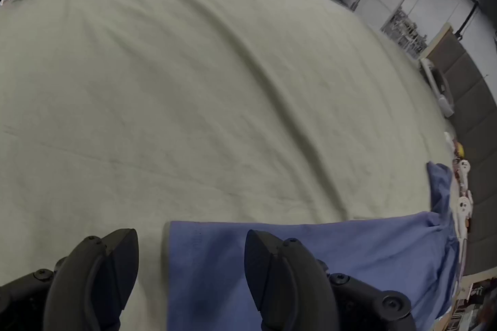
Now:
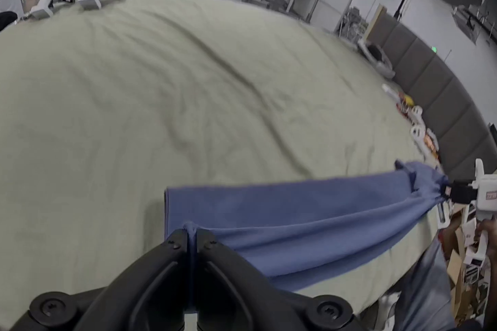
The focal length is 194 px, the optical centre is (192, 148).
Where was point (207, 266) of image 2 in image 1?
on the gripper
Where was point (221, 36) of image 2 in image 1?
[282, 47]
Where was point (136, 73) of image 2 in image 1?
[108, 161]
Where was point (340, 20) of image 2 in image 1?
[389, 18]
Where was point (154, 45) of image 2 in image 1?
[156, 65]
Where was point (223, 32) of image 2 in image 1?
[283, 36]
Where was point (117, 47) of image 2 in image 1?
[88, 70]
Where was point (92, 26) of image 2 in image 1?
[69, 14]
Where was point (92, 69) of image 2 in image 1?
[35, 135]
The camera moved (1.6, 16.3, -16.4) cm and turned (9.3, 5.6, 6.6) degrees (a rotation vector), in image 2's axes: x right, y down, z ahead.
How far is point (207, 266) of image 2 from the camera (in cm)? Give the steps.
In image 1: it moves with the camera, so can't triangulate
Depth by eye ≈ 7.7 cm
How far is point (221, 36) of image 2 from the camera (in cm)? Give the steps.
In image 1: (282, 47)
Lens distortion: too large to triangulate
Depth by eye ≈ 42.7 cm
